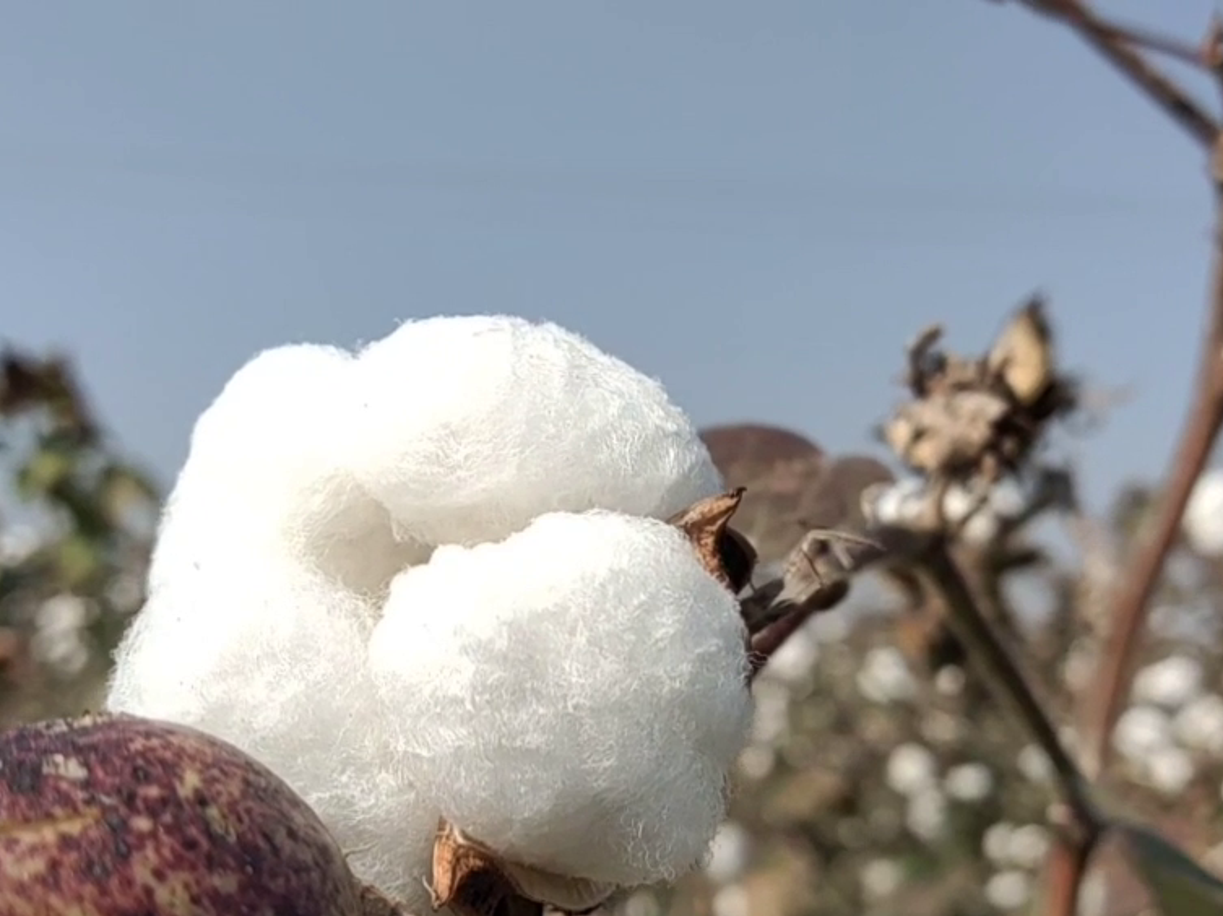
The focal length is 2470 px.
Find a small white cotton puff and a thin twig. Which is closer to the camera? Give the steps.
Small white cotton puff: at (569, 695), depth ≈ 25.9 cm
Thin twig: at (1175, 497), depth ≈ 39.3 cm
Compare the depths: 25.9 < 39.3
Answer: small white cotton puff
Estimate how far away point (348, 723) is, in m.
0.264
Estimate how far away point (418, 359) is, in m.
0.271
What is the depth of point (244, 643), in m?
0.262
